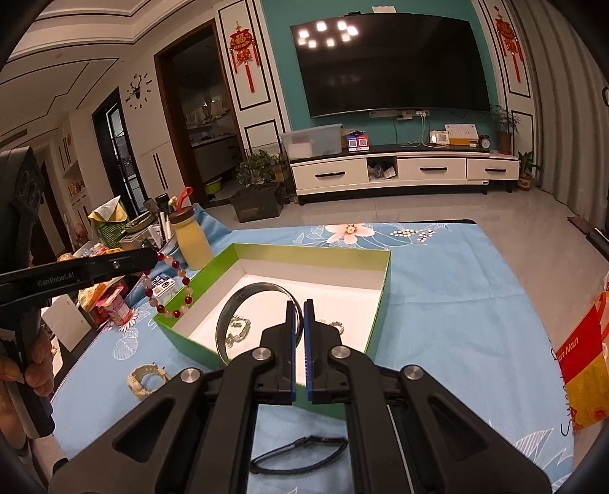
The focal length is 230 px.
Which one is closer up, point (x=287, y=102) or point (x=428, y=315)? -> I'd say point (x=428, y=315).
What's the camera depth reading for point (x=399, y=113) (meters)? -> 1.65 metres, roughly.
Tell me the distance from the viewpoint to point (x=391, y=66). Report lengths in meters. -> 1.40 metres or so.
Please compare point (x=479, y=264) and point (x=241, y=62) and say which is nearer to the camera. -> point (x=479, y=264)
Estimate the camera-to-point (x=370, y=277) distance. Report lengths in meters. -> Roughly 0.33 metres from the viewpoint.
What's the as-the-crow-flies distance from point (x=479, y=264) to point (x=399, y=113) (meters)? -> It comes to 1.87 metres.
